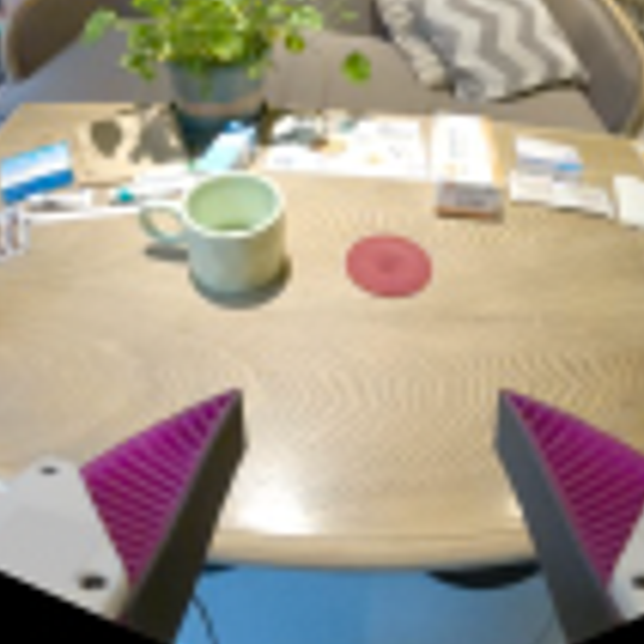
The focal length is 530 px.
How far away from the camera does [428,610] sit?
935mm

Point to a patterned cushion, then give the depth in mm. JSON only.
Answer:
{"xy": [476, 21], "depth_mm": 1209}

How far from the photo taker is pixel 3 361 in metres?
0.449

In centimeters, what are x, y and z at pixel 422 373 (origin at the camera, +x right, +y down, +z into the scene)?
(8.7, 4.8, 46.5)

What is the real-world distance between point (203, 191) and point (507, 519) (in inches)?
16.05

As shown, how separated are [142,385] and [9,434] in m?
0.138

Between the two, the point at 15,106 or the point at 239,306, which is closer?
the point at 239,306

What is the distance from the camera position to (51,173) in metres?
0.600

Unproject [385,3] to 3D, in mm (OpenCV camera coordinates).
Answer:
(169, -888, 1292)

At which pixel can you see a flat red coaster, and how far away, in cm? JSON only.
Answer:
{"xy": [391, 264], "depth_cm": 55.4}

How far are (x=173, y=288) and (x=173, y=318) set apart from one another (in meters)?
0.040

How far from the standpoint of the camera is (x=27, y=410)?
41.9 cm

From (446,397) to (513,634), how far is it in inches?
30.59

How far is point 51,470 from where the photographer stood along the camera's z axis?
0.105m

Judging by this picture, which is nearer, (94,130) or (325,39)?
(94,130)

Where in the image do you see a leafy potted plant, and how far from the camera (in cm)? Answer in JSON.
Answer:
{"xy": [215, 21], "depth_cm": 54.6}

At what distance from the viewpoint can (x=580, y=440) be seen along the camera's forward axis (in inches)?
4.57

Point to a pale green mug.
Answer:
(233, 233)

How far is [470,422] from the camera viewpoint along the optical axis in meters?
0.433

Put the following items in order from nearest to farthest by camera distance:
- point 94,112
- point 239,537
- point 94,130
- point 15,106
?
point 239,537 < point 94,130 < point 94,112 < point 15,106

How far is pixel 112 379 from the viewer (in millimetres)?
449
